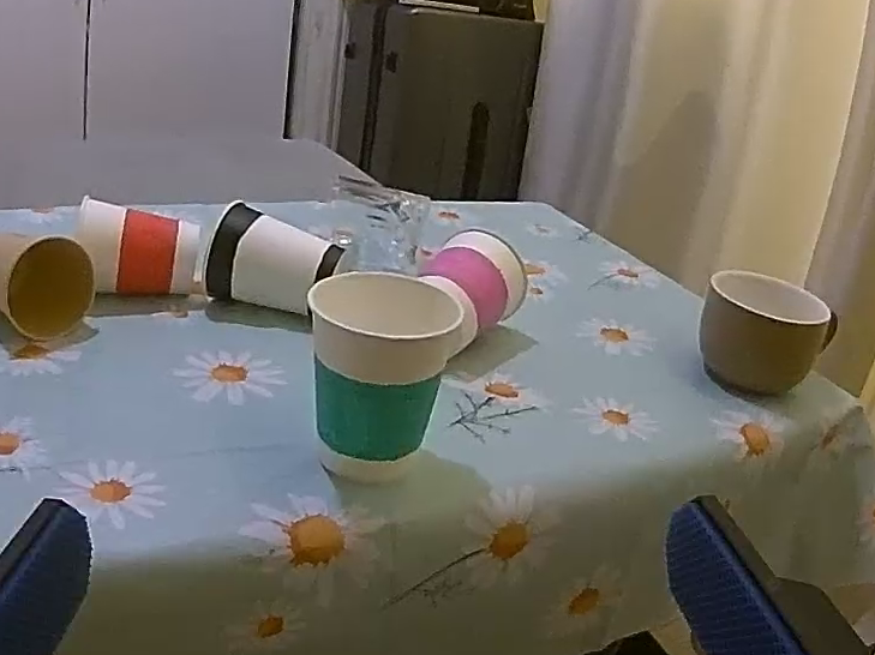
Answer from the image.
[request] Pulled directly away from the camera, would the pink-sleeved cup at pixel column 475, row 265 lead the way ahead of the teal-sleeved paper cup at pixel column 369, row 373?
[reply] yes
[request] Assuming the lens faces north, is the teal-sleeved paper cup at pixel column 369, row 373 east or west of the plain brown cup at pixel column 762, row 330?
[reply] west
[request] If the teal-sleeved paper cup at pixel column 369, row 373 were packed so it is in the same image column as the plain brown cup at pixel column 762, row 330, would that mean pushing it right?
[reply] yes
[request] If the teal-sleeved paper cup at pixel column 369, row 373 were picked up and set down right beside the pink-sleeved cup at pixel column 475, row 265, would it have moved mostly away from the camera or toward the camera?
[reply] away from the camera
